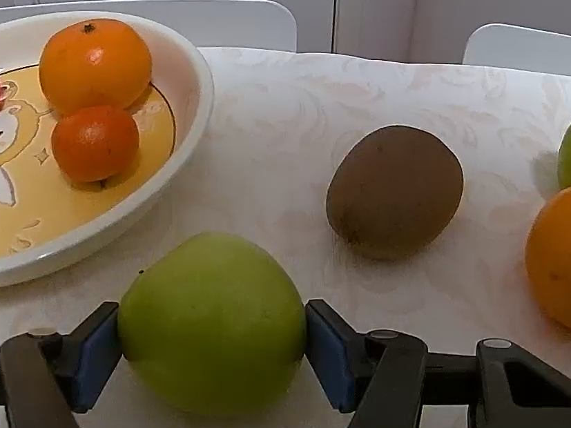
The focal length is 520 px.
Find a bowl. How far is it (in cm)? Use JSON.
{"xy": [1, 215], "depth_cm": 21.6}
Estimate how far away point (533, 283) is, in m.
0.16
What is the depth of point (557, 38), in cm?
25.4
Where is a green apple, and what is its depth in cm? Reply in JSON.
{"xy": [212, 324], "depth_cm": 12.1}
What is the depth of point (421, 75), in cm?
28.1
